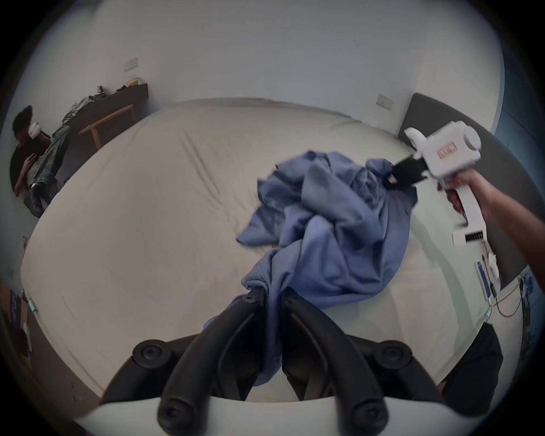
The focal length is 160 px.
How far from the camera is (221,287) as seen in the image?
17.4cm

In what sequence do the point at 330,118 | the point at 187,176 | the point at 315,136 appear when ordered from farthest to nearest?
the point at 330,118 → the point at 315,136 → the point at 187,176

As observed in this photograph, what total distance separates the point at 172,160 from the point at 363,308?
0.482 metres

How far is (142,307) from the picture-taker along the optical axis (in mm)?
136

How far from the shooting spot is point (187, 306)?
152 mm

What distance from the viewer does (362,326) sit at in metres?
0.156

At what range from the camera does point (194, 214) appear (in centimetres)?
23.9

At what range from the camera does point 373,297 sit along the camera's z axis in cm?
18.3

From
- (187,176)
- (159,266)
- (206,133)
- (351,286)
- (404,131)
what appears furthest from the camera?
(404,131)

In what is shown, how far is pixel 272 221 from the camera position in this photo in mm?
236

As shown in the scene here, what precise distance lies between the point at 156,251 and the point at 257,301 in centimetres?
18.8

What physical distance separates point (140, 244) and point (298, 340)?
247mm

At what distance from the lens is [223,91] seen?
36.94 inches

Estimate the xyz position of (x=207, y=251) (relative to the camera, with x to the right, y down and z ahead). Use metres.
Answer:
(-0.087, 0.044, 0.202)

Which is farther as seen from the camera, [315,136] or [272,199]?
[315,136]

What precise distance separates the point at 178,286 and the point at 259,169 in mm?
271

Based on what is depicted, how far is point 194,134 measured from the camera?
1.462 ft

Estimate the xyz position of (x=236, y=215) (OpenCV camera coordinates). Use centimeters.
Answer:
(-5.7, -0.4, 24.8)

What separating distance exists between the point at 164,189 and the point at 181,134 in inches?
12.17

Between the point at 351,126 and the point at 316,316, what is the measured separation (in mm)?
1071

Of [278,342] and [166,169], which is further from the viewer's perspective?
[166,169]

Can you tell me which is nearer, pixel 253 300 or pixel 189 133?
pixel 253 300

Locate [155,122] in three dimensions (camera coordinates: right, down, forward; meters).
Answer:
(-0.580, -0.475, 0.567)
